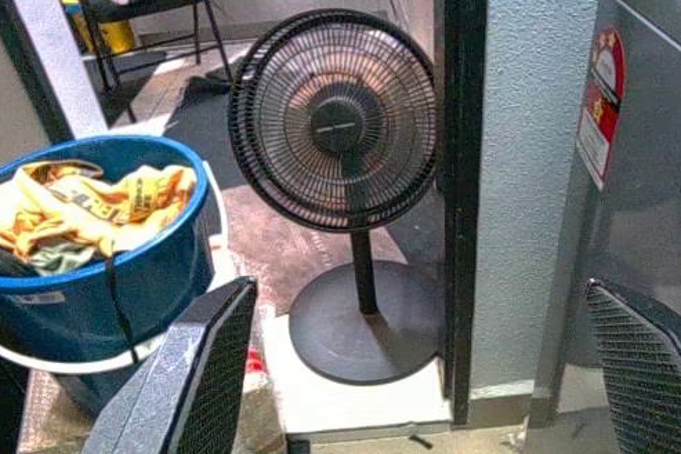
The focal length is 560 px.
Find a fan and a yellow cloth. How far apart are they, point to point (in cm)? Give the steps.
Fan: pixel (330, 111), depth ≈ 80.6 cm
Yellow cloth: pixel (51, 200), depth ≈ 66.9 cm
Gap in the image plane ≈ 35.2 cm
Depth gap = 80.6 − 66.9 = 13.7 cm
Total distance = √(gap in the image plane² + depth gap²) = √(35.2² + 13.7²) = 37.8 cm
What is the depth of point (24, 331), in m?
0.566
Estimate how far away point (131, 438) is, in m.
0.070
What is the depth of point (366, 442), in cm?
92.3
